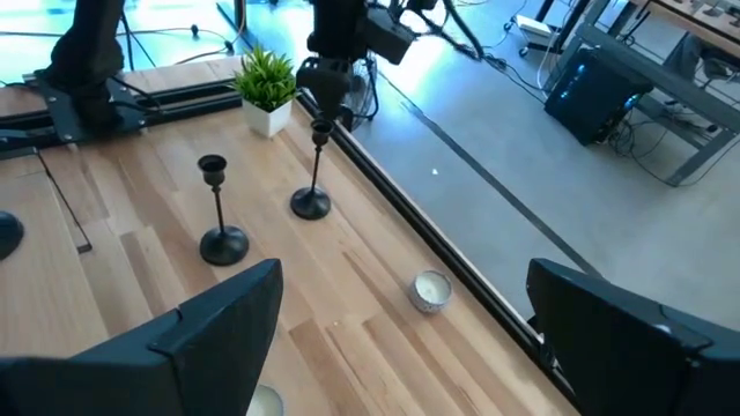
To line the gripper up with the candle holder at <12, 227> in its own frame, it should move 35.4cm left and 8.3cm down.
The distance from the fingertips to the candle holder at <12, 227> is 42.6cm.
